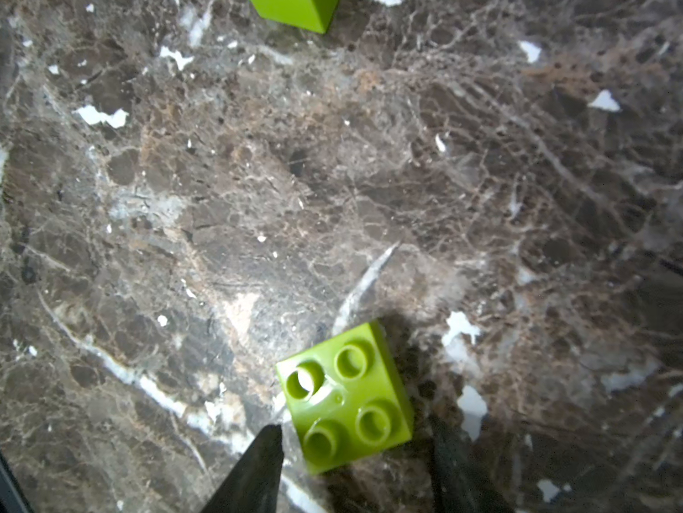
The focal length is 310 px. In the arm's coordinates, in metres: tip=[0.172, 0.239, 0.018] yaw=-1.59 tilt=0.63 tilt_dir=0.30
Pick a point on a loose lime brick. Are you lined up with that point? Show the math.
Loose lime brick: pixel (342, 397)
Spot straight below the gripper: (355, 436)
Offset right in the picture: about -0.002 m
Offset up in the picture: about 0.013 m
Picture right, in the arm's axes = (cos(yaw), sin(yaw)) = (cos(-1.59), sin(-1.59)) = (-0.019, -1.000)
Picture up, in the arm's axes = (-sin(yaw), cos(yaw)) = (1.000, -0.019)
Move = offset right * picture right + offset up * picture up = -0.002 * (-0.019, -1.000) + 0.013 * (1.000, -0.019) = (0.013, 0.002) m
New position = tip + move = (0.172, 0.239) + (0.013, 0.002) = (0.185, 0.241) m
Length of the move = sqrt(0.013^2 + 0.002^2) = 0.013 m
Lined up (within 0.02 m)? 0.013 < 0.02, so yes
